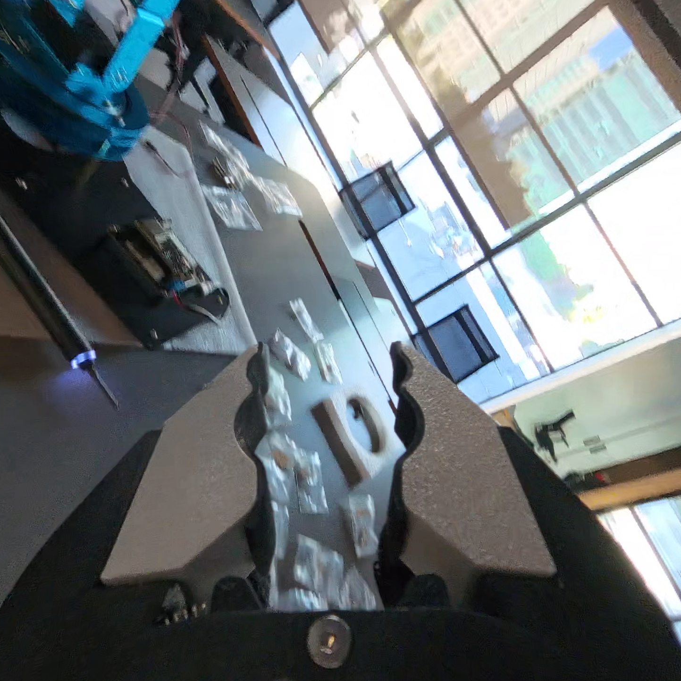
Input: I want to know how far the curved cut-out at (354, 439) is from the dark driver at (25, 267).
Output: 360 mm
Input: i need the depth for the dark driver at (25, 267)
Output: 254 mm
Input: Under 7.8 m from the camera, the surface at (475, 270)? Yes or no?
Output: yes
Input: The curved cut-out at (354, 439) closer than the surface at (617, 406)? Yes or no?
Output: yes
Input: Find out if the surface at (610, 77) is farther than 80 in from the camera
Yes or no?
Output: yes
